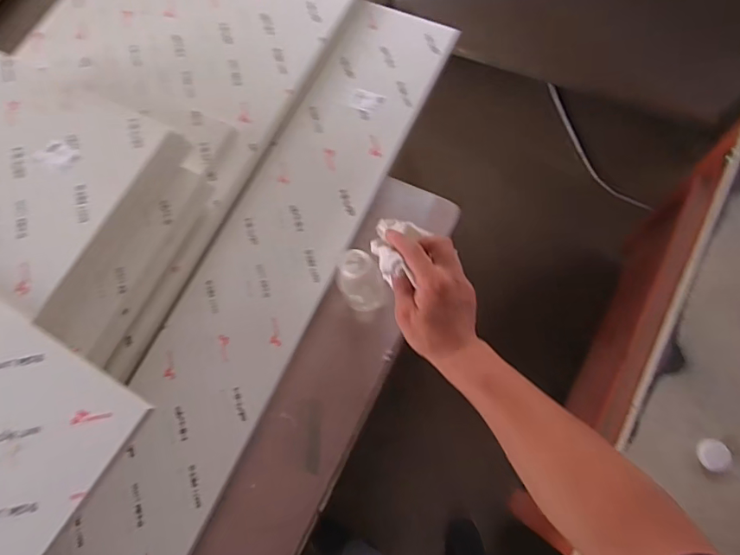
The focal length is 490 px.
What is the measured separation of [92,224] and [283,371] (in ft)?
1.02

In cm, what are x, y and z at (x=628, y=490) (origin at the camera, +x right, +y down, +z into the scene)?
(20.4, 16.8, 37.7)

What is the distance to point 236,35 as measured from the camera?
0.85 m

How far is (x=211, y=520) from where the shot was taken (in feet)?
2.16

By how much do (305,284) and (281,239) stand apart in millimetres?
83

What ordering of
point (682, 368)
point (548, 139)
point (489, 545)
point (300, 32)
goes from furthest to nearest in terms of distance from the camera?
point (548, 139) → point (489, 545) → point (300, 32) → point (682, 368)

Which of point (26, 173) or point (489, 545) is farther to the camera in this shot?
point (489, 545)

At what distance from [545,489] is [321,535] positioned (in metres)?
0.99

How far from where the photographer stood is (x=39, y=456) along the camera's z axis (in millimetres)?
536

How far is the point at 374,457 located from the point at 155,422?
29.09 inches

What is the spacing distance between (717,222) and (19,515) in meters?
1.03

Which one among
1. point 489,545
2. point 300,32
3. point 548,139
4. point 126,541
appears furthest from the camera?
point 548,139

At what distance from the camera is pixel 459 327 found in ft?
1.58

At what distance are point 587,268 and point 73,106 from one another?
155.8 cm

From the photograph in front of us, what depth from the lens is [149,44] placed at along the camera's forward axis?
2.816ft

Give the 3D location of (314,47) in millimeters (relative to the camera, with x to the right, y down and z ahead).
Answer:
(-92, -386, 841)

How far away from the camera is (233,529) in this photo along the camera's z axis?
65.5 cm

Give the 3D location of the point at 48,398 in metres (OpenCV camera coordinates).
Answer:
(-0.345, 0.130, 0.559)

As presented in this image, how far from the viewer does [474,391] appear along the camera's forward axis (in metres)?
0.47

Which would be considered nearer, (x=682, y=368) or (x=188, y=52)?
(x=682, y=368)

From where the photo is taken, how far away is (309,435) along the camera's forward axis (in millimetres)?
700

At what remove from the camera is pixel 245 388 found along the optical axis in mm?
705

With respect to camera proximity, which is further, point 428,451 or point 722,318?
point 428,451
